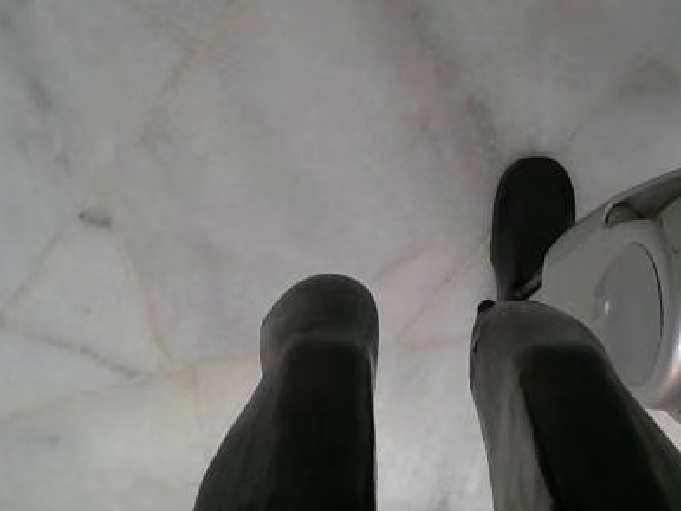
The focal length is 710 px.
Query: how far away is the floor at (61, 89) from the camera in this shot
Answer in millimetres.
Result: 642
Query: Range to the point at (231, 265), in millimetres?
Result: 642
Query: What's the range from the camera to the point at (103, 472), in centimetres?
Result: 67.8
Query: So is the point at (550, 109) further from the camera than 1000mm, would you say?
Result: no
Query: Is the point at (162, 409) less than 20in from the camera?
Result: no
